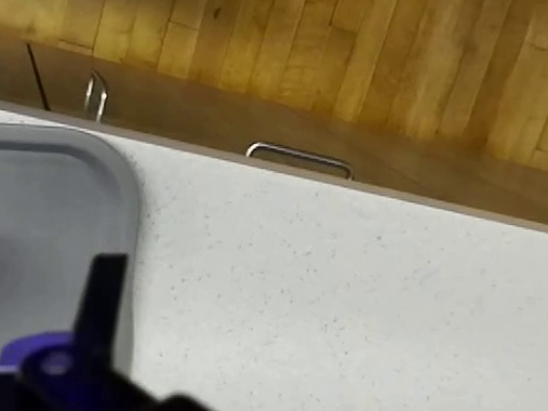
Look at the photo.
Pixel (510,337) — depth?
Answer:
About 685 millimeters.
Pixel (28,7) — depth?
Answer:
About 1272 millimeters.
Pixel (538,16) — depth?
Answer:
About 1594 millimeters.
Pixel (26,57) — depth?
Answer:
About 1023 millimeters.
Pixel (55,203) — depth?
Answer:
About 520 millimeters.
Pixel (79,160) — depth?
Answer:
About 516 millimeters.
